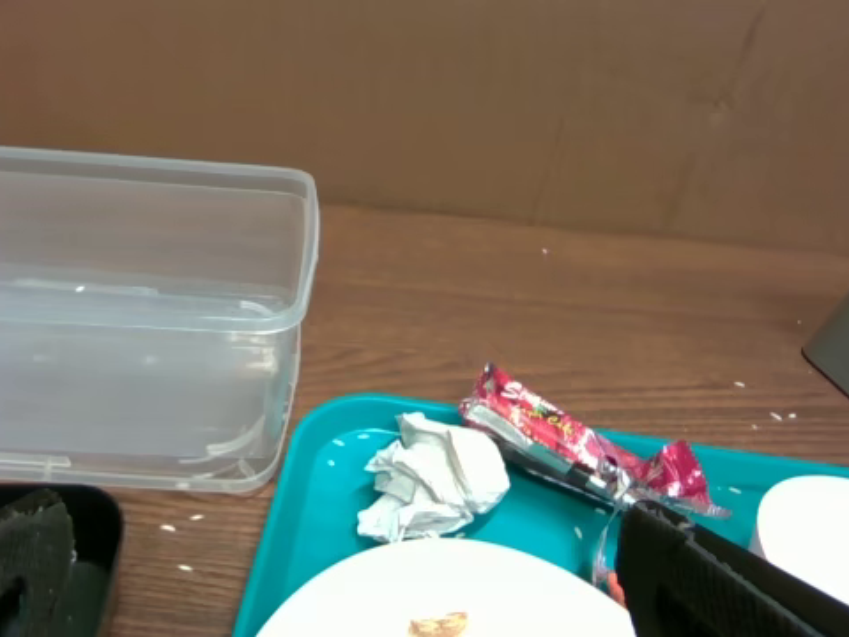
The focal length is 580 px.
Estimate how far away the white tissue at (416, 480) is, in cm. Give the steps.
Physical size ≈ 6.4 cm
Edge pixels: (366, 467), (496, 502)
Size in the image = sqrt((496 - 366)^2 + (502 - 467)^2) = 135 px
Depth = focal length * physical size / size in the image = 580 * 6.4 / 135 = 27.5 cm
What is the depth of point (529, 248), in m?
0.566
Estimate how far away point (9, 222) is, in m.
0.398
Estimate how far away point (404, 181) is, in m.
0.602
